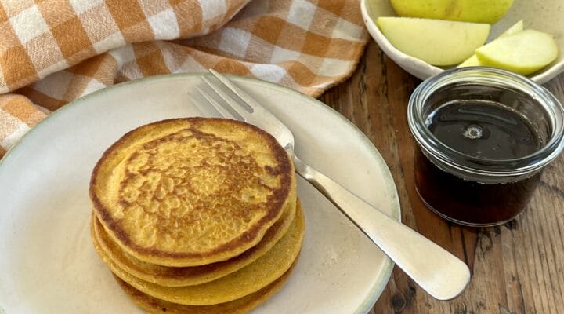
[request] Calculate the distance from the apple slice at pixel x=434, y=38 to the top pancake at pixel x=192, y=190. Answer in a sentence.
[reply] The real-world distance between the apple slice at pixel x=434, y=38 and the top pancake at pixel x=192, y=190 is approximately 22.1cm.
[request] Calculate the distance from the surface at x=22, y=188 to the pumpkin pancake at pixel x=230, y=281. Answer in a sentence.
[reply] The real-world distance between the surface at x=22, y=188 and the pumpkin pancake at pixel x=230, y=281 is approximately 13.1cm.
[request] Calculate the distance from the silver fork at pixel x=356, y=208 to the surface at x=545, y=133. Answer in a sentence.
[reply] The real-world distance between the silver fork at pixel x=356, y=208 and the surface at x=545, y=133 is approximately 12.2cm.
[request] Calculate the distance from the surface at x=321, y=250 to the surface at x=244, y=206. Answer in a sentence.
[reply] The real-world distance between the surface at x=321, y=250 and the surface at x=244, y=206 is approximately 5.5cm.
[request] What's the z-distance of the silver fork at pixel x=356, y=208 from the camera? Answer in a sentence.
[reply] The silver fork at pixel x=356, y=208 has a depth from the camera of 49.8cm.
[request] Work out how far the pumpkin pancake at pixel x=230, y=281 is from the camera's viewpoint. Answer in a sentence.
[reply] The pumpkin pancake at pixel x=230, y=281 lies at roughly 47.0cm from the camera.
